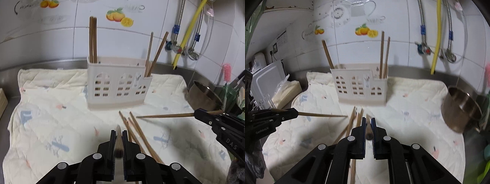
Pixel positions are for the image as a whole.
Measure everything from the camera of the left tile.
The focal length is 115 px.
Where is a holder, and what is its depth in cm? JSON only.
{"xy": [118, 85], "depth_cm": 29.7}
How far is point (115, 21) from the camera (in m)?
0.309
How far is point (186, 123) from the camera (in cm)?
34.8
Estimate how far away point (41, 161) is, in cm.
17.9
